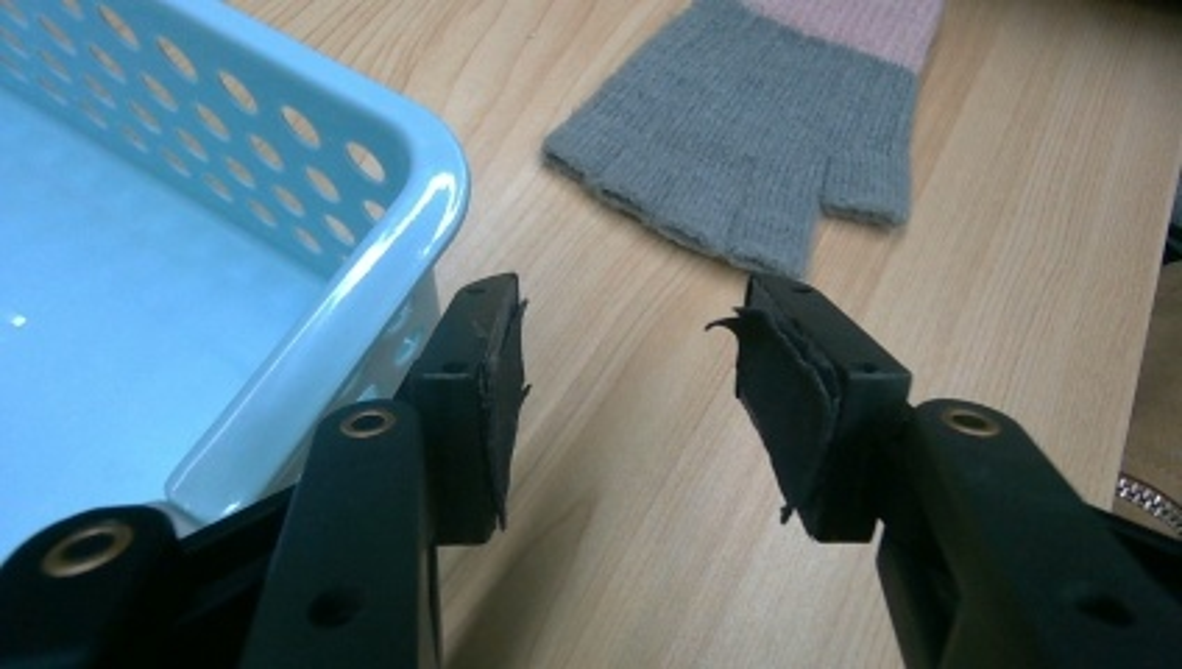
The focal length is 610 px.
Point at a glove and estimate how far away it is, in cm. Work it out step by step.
Location: (759, 143)
Edge pixels: (547, 139), (910, 139)
Size in the image = 910 - 547 = 363 px
True size ≈ 13.1 cm
Depth = focal length * true size / size in the image = 610 * 13.1 / 363 = 22.0 cm
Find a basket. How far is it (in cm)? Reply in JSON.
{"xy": [405, 154], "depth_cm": 9.6}
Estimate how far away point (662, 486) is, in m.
0.158
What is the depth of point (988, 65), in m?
0.243
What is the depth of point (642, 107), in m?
0.212
